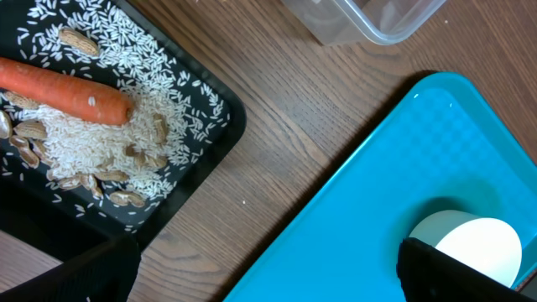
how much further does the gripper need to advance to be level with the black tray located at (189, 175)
Looks like 14.4 cm.
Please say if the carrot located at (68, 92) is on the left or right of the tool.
Left, that's it.
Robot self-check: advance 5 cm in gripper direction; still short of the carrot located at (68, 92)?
yep
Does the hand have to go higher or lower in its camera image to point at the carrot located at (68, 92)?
Move the hand up.
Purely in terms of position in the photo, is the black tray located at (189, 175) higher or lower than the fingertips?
In the photo, the black tray located at (189, 175) appears higher than the fingertips.
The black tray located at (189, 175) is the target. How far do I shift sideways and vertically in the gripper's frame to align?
You'd move 7.3 cm left and 5.7 cm down.
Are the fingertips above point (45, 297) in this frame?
Yep.
